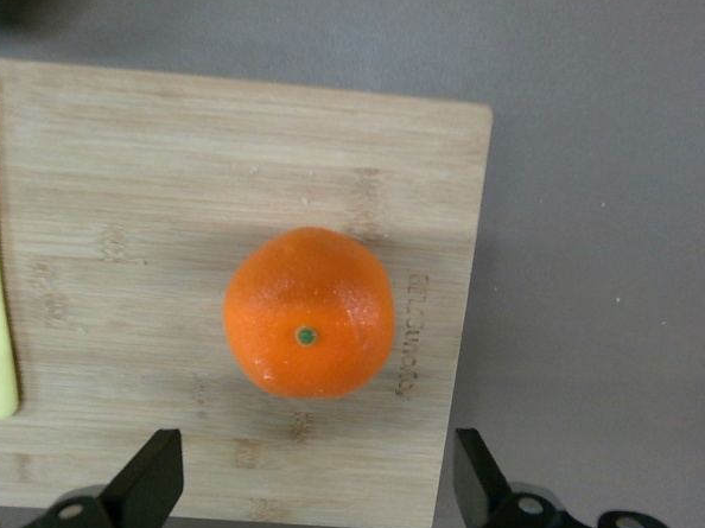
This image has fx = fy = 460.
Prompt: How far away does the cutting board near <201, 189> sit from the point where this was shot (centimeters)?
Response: 22.0cm.

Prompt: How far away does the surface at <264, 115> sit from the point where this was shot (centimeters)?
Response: 21.4cm.

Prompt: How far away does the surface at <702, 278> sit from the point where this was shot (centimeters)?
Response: 25.3cm.

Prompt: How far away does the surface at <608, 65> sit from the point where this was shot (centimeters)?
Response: 22.8cm.

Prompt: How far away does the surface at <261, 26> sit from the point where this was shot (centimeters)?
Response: 21.9cm.

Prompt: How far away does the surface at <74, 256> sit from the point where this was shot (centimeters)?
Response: 22.5cm.

